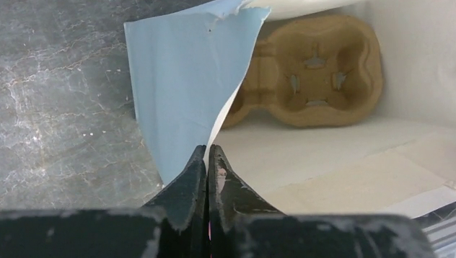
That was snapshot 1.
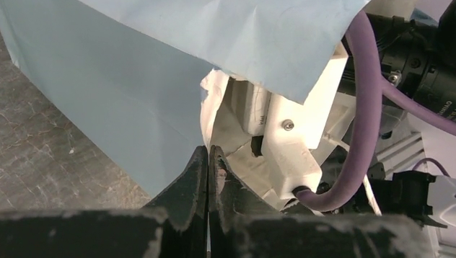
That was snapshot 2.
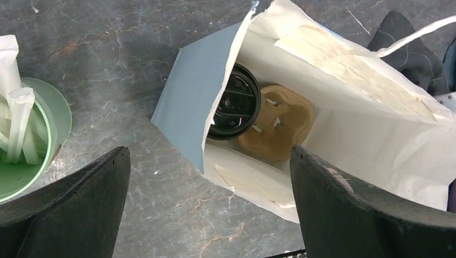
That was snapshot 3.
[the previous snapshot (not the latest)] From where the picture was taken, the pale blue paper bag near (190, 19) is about 131 mm away.
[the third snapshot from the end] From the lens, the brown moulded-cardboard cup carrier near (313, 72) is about 300 mm away.
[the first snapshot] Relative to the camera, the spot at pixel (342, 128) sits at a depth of 277 mm.
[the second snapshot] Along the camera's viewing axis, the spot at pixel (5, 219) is 33 mm out.
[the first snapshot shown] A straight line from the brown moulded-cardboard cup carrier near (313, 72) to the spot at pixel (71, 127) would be 260 mm long.
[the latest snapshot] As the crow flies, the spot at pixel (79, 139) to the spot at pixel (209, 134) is 179 mm.
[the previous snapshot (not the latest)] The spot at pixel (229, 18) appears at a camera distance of 126 mm.
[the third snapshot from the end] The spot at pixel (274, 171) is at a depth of 225 mm.
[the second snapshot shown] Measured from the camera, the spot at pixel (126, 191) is 353 mm away.
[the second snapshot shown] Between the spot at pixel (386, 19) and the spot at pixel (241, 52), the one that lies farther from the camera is the spot at pixel (386, 19).
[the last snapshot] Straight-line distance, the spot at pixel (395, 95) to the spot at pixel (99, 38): 343 mm.
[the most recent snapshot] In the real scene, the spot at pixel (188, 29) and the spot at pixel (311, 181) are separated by 364 mm, point to point.
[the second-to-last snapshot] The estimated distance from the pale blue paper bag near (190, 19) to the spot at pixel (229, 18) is 17 mm.
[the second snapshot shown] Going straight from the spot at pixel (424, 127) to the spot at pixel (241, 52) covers 819 mm.
